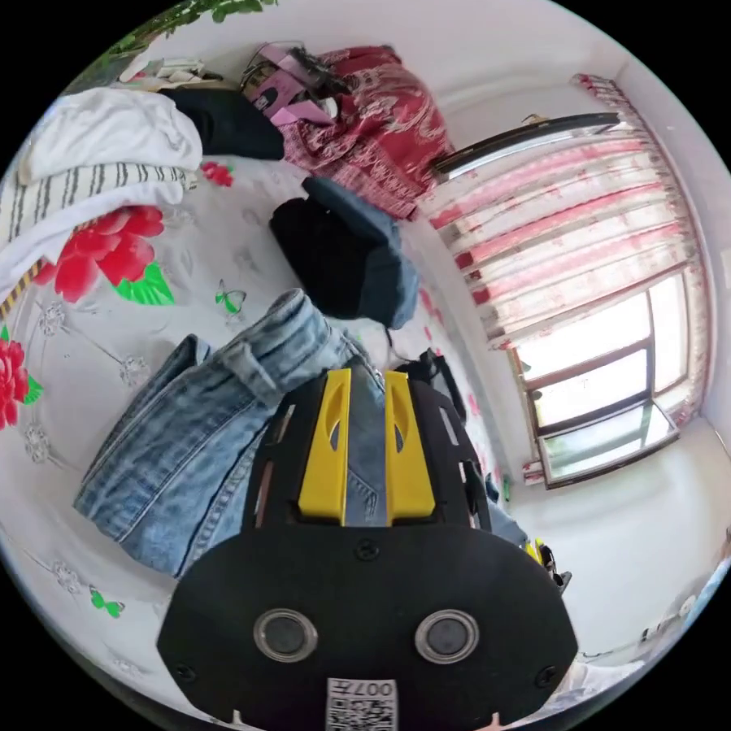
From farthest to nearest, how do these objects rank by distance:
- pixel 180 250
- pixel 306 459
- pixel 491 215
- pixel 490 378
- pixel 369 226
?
pixel 490 378, pixel 491 215, pixel 369 226, pixel 180 250, pixel 306 459

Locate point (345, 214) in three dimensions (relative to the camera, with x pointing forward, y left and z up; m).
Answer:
(0.354, 0.037, 0.266)

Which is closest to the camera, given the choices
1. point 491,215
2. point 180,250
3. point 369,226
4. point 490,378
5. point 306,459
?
point 306,459

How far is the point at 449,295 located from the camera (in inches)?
65.34

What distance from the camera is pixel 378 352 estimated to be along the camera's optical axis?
636 millimetres

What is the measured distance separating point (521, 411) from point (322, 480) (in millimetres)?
2351

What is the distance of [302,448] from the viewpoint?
0.254 feet

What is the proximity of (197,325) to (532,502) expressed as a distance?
2.934 metres

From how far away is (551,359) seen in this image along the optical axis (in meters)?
1.767

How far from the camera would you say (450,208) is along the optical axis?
1367mm

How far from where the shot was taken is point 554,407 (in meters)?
1.931

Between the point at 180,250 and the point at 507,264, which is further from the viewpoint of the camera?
the point at 507,264

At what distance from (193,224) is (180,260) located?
0.087 m

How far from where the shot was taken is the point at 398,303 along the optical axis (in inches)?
14.19

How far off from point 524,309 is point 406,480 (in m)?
1.857

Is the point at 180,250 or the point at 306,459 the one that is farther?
the point at 180,250

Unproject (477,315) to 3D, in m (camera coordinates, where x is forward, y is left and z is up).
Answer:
(1.636, -0.870, 0.390)

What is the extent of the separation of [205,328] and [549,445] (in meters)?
2.978

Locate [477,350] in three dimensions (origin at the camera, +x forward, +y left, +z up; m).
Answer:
(1.751, -0.921, 0.131)

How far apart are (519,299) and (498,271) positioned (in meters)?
0.260

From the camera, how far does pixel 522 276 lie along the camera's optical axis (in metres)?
1.357

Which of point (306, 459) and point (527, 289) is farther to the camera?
point (527, 289)

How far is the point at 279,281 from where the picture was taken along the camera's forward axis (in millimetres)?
408
